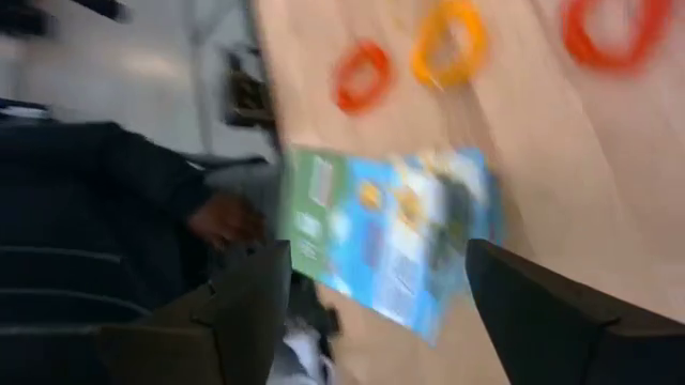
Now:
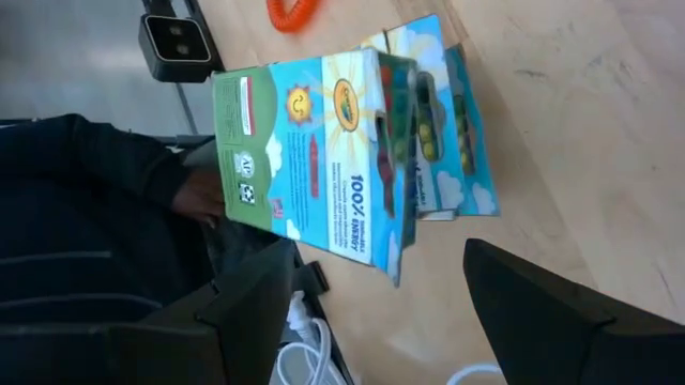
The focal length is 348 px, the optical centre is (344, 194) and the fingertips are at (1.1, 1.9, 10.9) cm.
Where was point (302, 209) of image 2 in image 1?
[357, 273]
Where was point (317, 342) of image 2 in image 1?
[324, 381]
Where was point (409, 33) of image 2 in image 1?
[457, 156]
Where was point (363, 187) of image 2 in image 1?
[412, 266]
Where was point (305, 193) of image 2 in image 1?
[362, 261]
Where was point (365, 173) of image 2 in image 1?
[414, 259]
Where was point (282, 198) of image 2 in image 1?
[341, 261]
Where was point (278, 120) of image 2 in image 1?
[351, 201]
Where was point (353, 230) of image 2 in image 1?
[398, 299]
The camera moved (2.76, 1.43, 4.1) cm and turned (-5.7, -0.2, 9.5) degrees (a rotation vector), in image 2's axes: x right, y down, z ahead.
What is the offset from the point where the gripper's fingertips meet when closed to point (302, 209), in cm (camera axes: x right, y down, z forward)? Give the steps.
Same point in image 1: (357, 273)
Lens distortion: small
Corrected for the turn = (357, 273) rotated by (5.7, 0.2, -9.5) degrees = (368, 234)
Shift in x = 368 - 302 = 66 px
Pixels from centre = 368 - 344 = 24 px
Depth = (focal length × move right - pixels from centre × move ahead) / shift = (348 × 2.76 - 24 × 4.1) / 66 = (960.48 - 98.4) / 66 = 862.08 / 66 = 13.1 cm
Right of the camera = (x - centre x) × depth / focal length = (302 - 344) × 13.1 / 348 = -1.6 cm
Down from the camera = (y - centre y) × depth / focal length = (209 - 194) × 13.1 / 348 = 0.6 cm
From the fingertips = (right, down, depth) - fingertips = (-1.6, 0.6, 13.1) - (1.1, 1.9, 10.9) = (-2.7, -1.3, 2.2) cm
Is that point where the fingertips would close? no
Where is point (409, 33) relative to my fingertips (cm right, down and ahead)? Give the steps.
Same point in image 1: (457, 156)
Lens distortion: small
Corrected for the turn = (457, 156) rotated by (5.7, 0.2, -9.5) degrees = (450, 102)
Shift in y = 102 - 33 = 69 px
Pixels from centre = 102 - 194 = -92 px
Depth = (focal length × move down - pixels from centre × move ahead) / shift = (348 × 1.43 - (-92) × 4.1) / 69 = (497.64 - (-377.2)) / 69 = 874.84 / 69 = 12.7 cm
Right of the camera = (x - centre x) × depth / focal length = (409 - 344) × 12.7 / 348 = 2.4 cm
Down from the camera = (y - centre y) × depth / focal length = (33 - 194) × 12.7 / 348 = -5.9 cm
From the fingertips = (right, down, depth) - fingertips = (2.4, -5.9, 12.7) - (1.1, 1.9, 10.9) = (1.3, -7.8, 1.8) cm
Is that point where the fingertips would close? no
